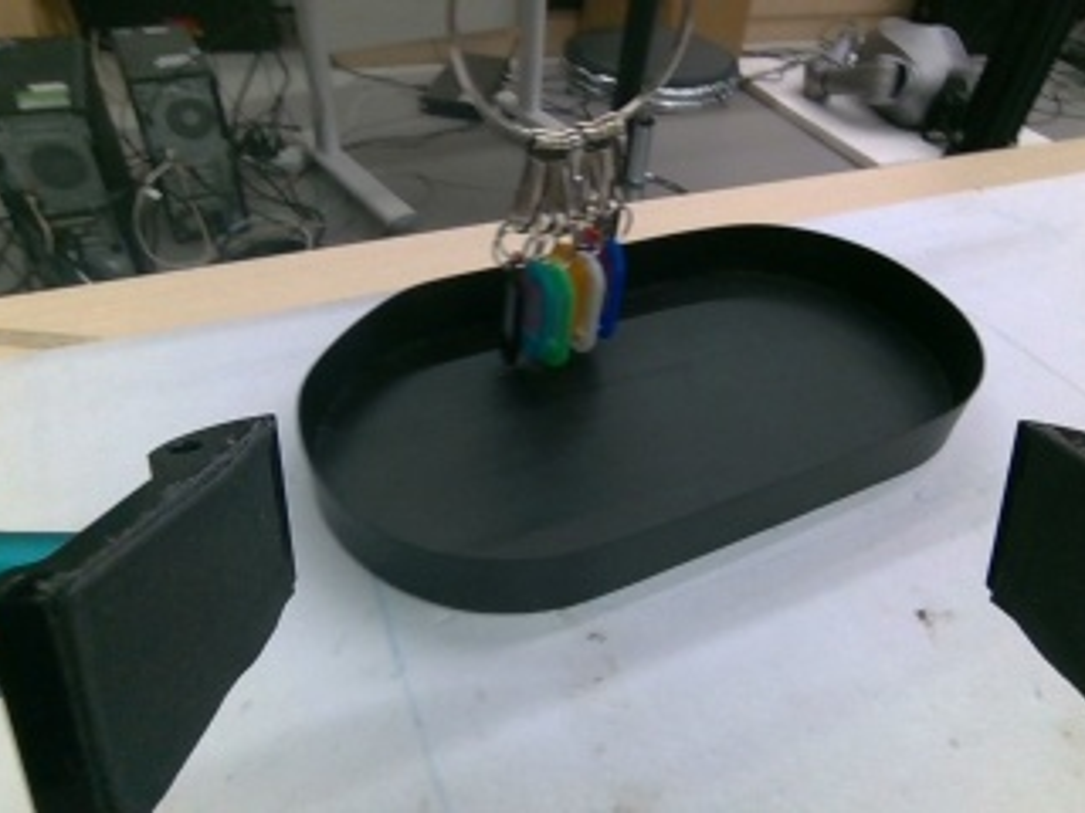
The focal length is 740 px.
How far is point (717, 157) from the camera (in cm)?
211.2
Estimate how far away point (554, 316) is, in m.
0.30
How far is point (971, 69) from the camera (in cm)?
214.6
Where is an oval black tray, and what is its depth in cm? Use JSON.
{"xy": [523, 486], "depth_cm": 28.2}
